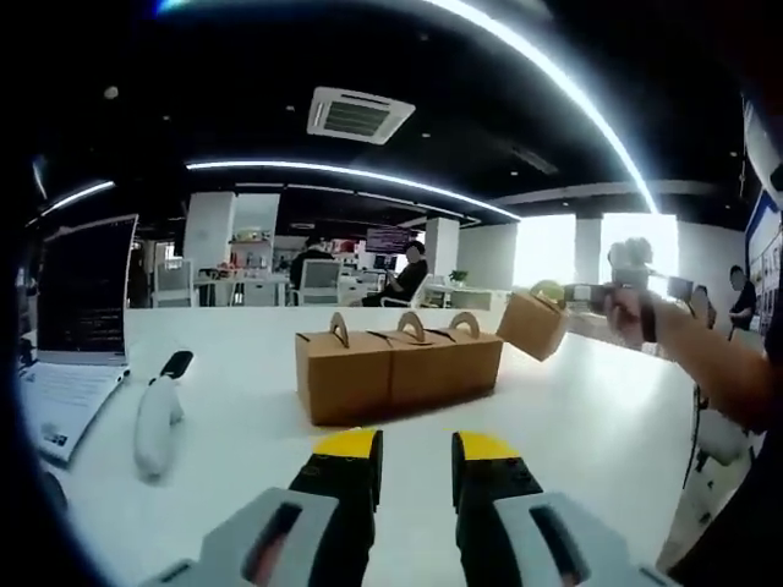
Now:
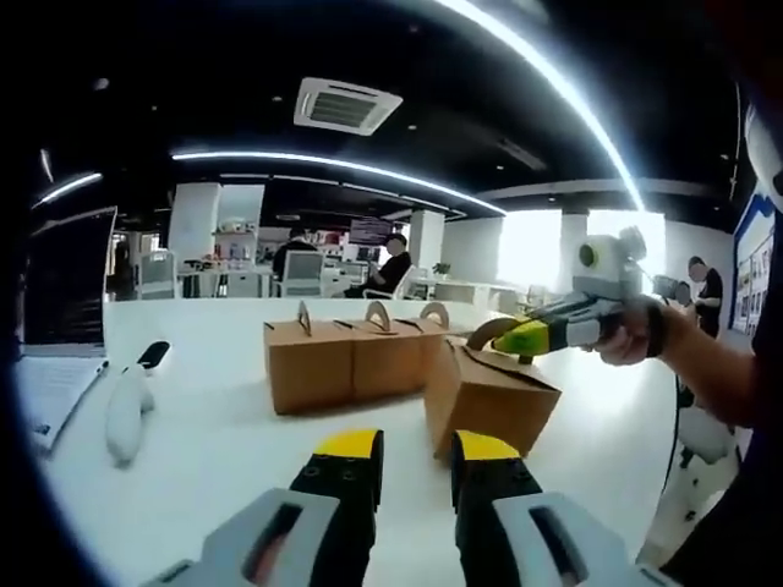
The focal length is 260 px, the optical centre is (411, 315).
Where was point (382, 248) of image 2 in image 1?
[399, 256]
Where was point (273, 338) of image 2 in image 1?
[310, 349]
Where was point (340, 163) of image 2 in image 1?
[355, 172]
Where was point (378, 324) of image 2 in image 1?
[412, 335]
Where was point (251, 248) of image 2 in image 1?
[267, 257]
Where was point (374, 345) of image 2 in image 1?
[413, 355]
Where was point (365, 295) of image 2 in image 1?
[383, 303]
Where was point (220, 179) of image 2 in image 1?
[235, 188]
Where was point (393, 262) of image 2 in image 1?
[409, 270]
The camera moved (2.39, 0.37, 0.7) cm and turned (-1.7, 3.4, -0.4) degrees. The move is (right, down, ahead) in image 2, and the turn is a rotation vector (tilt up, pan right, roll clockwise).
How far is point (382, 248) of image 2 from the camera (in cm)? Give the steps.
Same point in image 1: (399, 256)
Lens distortion: small
Corrected for the turn = (399, 256) rotated by (1.7, -3.4, 0.4) degrees = (384, 247)
Disparity in x = 384 - 382 = 2 px, too small to triangulate
Depth ≈ 334.5 cm
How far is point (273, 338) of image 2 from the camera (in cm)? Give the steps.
Same point in image 1: (310, 349)
Lens distortion: too large to triangulate
Depth ≈ 24.7 cm
